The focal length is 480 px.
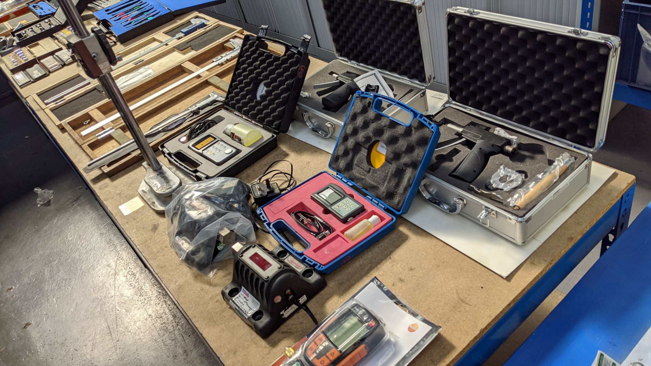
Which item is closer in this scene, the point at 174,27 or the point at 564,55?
the point at 564,55

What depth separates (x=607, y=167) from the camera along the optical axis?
1330 mm

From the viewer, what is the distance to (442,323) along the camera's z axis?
1064 millimetres

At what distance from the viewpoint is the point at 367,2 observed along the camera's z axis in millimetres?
1615

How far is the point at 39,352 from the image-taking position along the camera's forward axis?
2273 mm

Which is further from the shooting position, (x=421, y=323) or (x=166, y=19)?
(x=166, y=19)

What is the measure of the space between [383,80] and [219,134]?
0.62 metres

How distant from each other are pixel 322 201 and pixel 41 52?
2.19 m

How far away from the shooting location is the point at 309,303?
1.18 metres

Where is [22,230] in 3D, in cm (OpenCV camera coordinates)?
(-183, 29, 289)

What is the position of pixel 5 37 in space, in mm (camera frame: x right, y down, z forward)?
(-1952, -892, 2920)

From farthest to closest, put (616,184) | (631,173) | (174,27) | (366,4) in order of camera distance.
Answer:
(174,27) → (631,173) → (366,4) → (616,184)

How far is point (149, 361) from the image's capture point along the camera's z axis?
7.11 ft

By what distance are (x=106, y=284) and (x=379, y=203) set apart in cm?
176

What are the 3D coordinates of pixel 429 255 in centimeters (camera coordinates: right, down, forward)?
(26, 19, 122)

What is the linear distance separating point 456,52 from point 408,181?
46 centimetres

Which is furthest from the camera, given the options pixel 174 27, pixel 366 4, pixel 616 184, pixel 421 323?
pixel 174 27

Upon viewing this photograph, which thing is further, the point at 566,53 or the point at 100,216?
the point at 100,216

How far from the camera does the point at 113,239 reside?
2703 millimetres

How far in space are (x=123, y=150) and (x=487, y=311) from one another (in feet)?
4.56

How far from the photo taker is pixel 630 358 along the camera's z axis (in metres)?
0.98

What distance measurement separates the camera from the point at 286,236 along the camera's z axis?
135 cm

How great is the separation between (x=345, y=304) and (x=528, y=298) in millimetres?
451
